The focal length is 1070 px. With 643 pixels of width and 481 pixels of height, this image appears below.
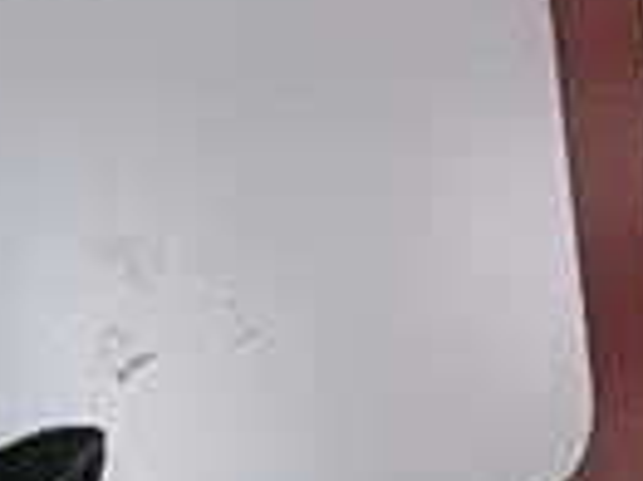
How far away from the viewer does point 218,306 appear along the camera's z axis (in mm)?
370

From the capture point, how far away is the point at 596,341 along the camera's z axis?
260.6 cm

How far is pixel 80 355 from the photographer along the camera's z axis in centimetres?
32.9

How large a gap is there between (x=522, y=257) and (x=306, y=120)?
17.7 centimetres

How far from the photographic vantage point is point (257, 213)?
387mm

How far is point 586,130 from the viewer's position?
2583mm

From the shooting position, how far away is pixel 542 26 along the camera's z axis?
566 millimetres

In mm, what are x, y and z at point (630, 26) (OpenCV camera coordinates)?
(859, -594, 2849)

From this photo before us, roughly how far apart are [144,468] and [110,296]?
55 millimetres

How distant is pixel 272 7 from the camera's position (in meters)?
0.396

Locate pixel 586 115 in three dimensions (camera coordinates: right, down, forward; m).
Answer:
(0.663, -0.312, 2.585)

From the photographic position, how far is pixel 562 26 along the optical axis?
98.20 inches

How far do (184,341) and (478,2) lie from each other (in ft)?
0.799

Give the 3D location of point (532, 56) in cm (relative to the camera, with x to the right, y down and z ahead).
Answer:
(11.3, -9.8, 55.4)

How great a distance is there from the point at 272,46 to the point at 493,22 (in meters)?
0.167

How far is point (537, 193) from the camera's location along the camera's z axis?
556mm
